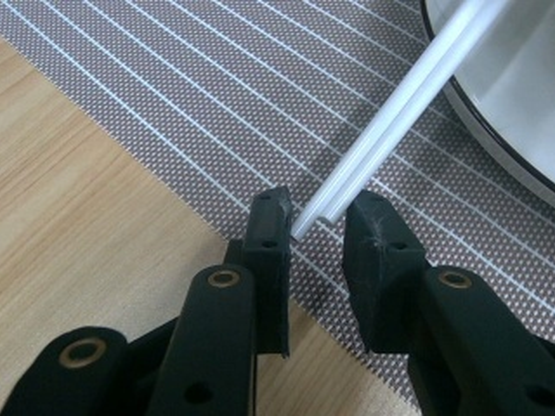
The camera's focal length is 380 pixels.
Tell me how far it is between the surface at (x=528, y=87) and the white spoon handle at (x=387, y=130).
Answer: Approximately 0.077 m.
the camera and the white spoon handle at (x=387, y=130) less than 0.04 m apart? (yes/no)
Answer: No.
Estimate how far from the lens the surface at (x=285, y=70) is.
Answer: Approximately 0.154 m.
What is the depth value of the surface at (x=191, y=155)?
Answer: Approximately 0.142 m.
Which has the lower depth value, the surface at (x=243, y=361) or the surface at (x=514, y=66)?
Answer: The surface at (x=243, y=361).
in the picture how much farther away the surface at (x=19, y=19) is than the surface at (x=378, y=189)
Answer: Approximately 0.041 m.
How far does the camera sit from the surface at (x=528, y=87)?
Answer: Approximately 0.134 m.
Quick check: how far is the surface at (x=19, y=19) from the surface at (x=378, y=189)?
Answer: Approximately 0.179 m.
